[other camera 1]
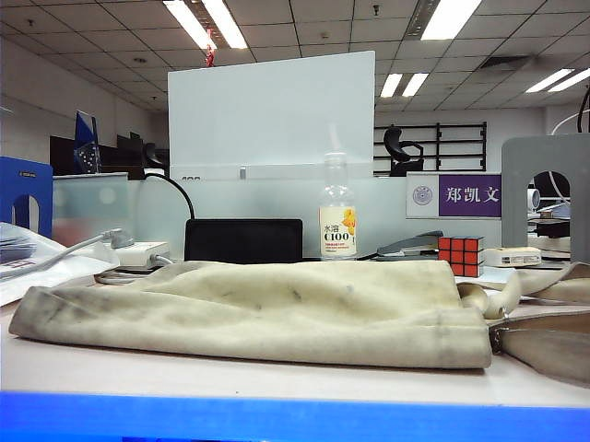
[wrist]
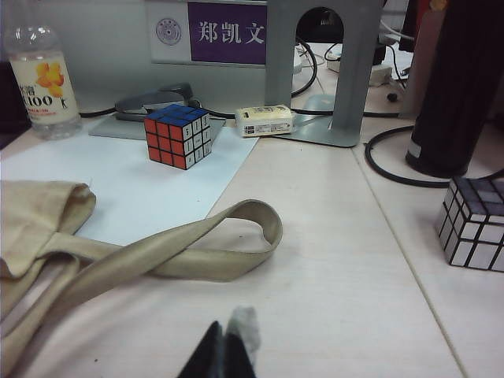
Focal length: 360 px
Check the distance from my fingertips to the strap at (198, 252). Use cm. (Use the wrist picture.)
19.5 cm.
